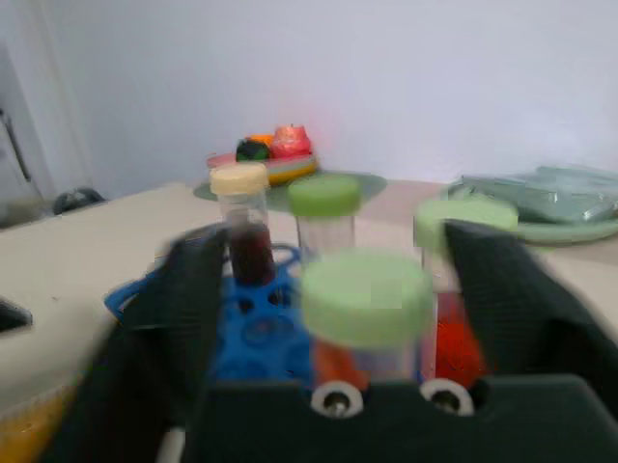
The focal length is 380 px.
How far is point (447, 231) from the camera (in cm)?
10.1
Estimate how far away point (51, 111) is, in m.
1.17
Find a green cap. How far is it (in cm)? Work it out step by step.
Position in the image: (329, 195)
Edge pixels: (289, 195), (360, 195)
Apparent size = 360 - 289 = 71 px
Real size ~ 3.1 cm
Distance from the camera = focal length * real size / apparent size = 380 * 3.1 / 71 = 16.6 cm
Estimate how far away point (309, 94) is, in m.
0.68
